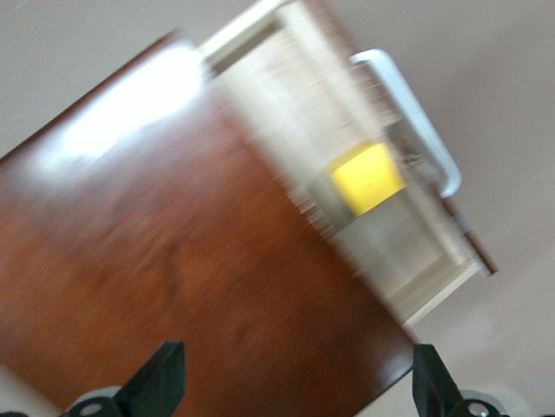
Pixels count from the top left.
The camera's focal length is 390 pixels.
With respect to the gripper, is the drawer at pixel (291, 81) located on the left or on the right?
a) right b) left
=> b)
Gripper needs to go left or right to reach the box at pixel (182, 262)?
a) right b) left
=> b)
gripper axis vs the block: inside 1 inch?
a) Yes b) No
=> b)
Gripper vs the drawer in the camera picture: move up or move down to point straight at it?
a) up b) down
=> a)
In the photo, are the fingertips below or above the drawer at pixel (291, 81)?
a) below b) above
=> a)
